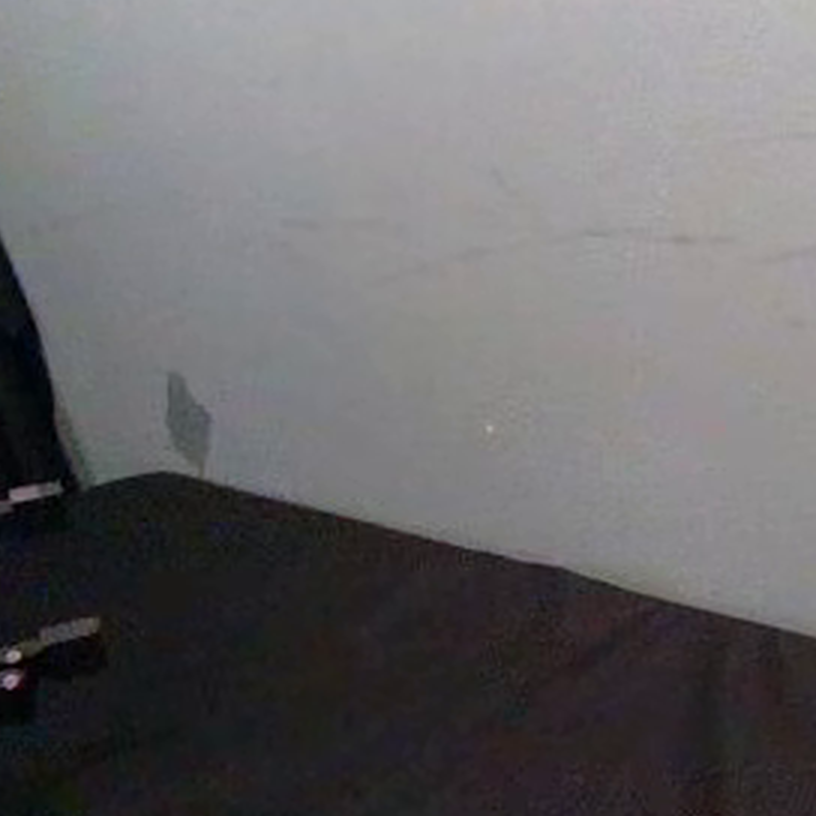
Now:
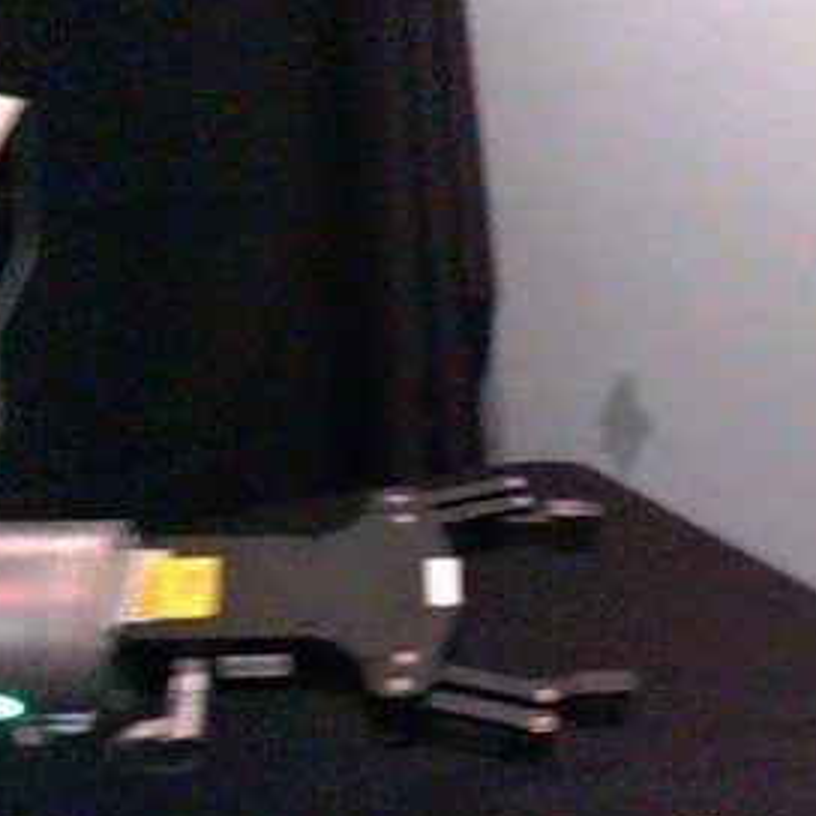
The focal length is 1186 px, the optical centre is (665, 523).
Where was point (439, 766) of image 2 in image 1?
[9, 770]
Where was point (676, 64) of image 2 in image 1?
[119, 62]
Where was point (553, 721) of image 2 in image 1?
[26, 675]
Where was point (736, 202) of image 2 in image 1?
[209, 183]
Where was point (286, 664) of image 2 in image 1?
out of view
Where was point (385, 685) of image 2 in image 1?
out of view
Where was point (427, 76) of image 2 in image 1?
out of view
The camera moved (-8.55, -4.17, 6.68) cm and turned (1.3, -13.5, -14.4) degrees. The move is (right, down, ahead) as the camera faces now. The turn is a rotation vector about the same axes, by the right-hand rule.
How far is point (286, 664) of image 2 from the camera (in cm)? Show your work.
In image 1: out of view, so can't triangulate
Depth ≈ 34.6 cm
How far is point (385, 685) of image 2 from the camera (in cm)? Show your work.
In image 1: out of view, so can't triangulate
Depth ≈ 33.0 cm
